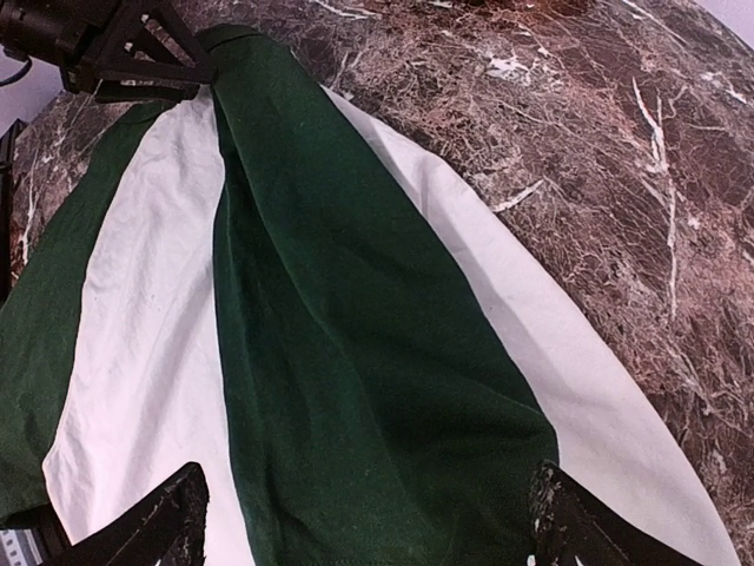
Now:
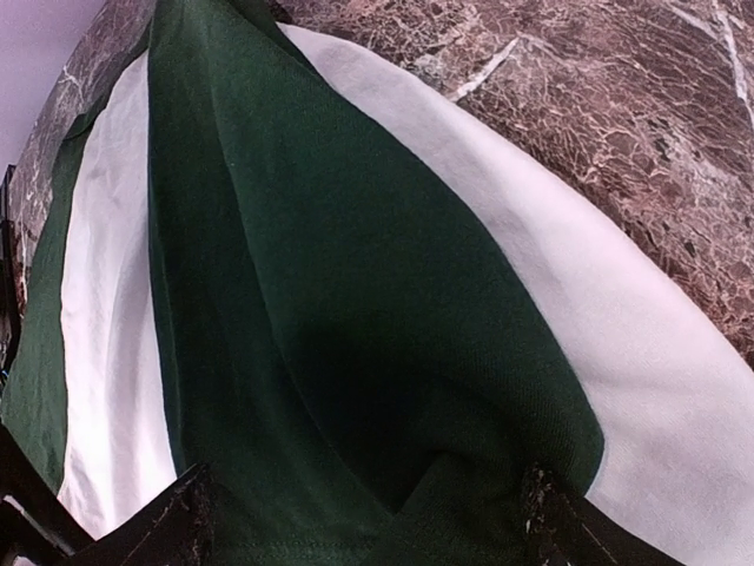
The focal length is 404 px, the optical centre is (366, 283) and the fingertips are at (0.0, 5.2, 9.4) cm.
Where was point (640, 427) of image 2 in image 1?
[579, 426]
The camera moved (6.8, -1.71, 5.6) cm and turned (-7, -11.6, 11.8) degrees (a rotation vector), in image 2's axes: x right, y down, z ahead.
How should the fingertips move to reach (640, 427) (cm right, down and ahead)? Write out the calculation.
Match in image 1: (579, 426)
Lens distortion: large, but it mostly cancels out here
Corrected for the turn = (579, 426) rotated by (7, 11.6, -11.8) degrees = (712, 329)
Parallax in y = 329 − 427 = -98 px
Pixels from centre = 329 − 283 = 46 px
Depth = (focal length × move down − pixels from centre × move ahead) ÷ parallax = (404 × (-1.71) − 46 × 5.6) ÷ (-98) = (-690.84 − 257.6) ÷ (-98) = -948.44 ÷ (-98) = 9.7 cm
Right of the camera ≈ 8.2 cm
Down from the camera ≈ 4.3 cm
From the fingertips = (right, down, depth) − fingertips = (8.2, 4.3, 9.7) − (0.0, 5.2, 9.4) = (8.2, -0.9, 0.3) cm
If I closed now, would that point be between the fingertips? no
